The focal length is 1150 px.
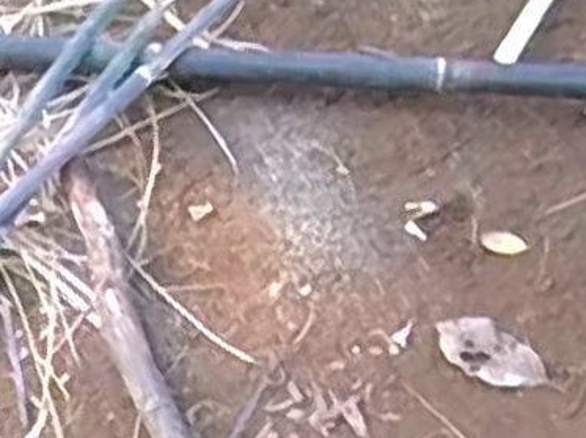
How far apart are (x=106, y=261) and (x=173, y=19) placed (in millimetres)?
459

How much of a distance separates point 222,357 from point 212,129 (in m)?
0.396

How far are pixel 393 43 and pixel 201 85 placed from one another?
1.047 ft

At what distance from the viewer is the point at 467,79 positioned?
1.708 metres

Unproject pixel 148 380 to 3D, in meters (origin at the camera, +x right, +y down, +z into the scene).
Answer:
(-0.188, 0.210, 1.493)

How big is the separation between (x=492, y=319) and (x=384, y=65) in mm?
418

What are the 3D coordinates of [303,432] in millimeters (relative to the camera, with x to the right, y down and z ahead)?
(14, 274, 1480)

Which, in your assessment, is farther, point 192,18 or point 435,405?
point 192,18

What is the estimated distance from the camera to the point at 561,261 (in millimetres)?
1593

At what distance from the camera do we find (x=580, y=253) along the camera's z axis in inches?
62.95

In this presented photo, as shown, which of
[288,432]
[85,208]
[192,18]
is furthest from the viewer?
[192,18]

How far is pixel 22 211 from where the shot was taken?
1.653 m

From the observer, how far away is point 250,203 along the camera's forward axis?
168.7 cm

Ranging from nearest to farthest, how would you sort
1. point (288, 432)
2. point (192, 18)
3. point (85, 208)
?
point (288, 432) → point (85, 208) → point (192, 18)

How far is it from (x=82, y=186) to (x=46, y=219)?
0.072 meters

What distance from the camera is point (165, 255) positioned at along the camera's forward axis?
164.7cm

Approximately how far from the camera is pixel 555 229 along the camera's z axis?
1.621 m

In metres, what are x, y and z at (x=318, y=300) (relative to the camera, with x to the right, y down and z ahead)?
(0.035, 0.113, 1.593)

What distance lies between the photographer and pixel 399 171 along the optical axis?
66.46 inches

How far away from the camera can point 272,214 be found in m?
1.677

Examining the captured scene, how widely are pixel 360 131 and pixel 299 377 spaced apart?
1.342ft

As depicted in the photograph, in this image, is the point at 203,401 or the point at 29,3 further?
the point at 29,3

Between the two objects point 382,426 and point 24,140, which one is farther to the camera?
point 24,140
